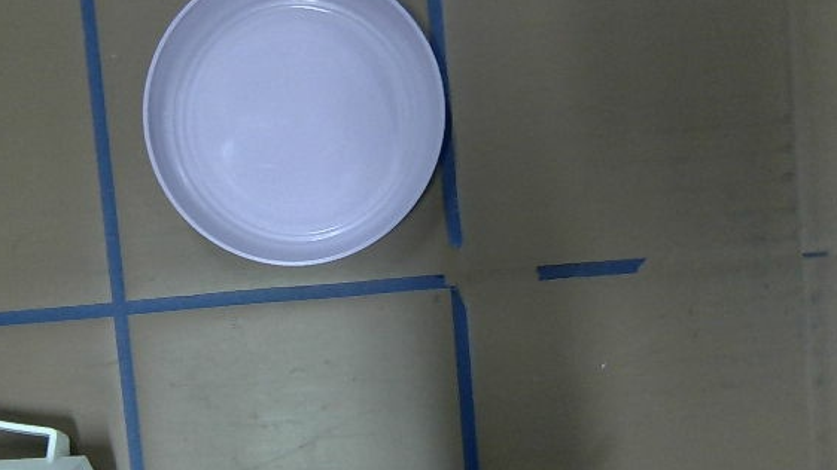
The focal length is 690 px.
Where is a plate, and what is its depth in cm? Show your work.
Position in the image: (295, 106)
Edge pixels: (143, 113), (444, 113)
Size in the image = 444 - 143 = 301 px
Physical size ~ 20.2 cm
Distance from the camera = focal length * physical size / size in the image = 690 * 20.2 / 301 = 46.3 cm
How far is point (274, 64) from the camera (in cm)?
47.5
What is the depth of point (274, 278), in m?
0.487
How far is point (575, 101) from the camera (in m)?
0.474
